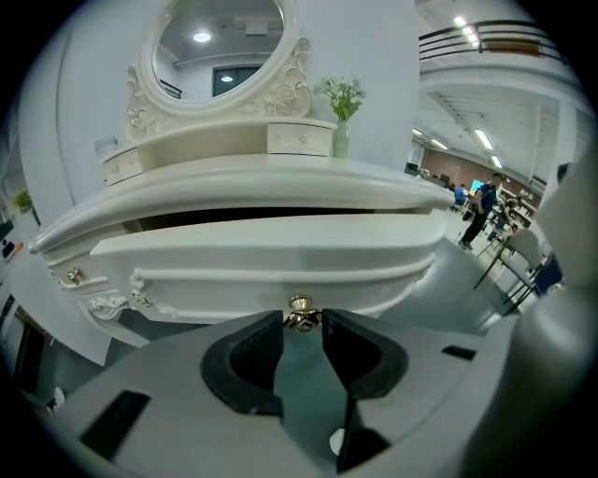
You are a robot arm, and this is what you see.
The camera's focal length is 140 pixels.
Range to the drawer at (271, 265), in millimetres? 95
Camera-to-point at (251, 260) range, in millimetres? 92
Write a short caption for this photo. Gripper at the front of a white vanity
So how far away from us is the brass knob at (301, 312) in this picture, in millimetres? 96
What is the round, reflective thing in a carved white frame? A mirror
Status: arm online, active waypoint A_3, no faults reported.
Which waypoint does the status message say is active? The active waypoint is A_3.
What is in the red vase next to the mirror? The vase is pale green; it holds a leafy plant.
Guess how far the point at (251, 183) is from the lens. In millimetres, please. 96
